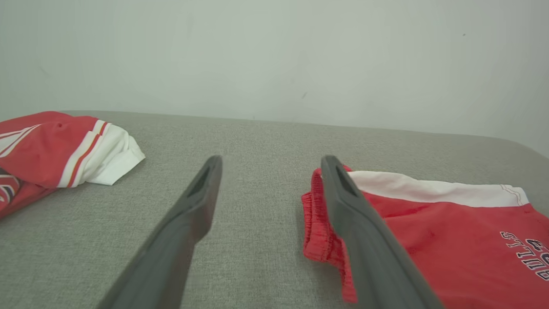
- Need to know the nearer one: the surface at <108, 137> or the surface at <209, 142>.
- The surface at <108, 137> is the nearer one.
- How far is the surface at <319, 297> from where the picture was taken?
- That's 19.1 cm.
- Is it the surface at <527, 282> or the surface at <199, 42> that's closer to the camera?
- Should be the surface at <527, 282>.
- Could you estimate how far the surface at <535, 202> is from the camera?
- Roughly 33.4 cm.
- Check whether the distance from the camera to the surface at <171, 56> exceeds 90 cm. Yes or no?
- no
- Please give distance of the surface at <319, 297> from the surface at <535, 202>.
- ~35.1 cm
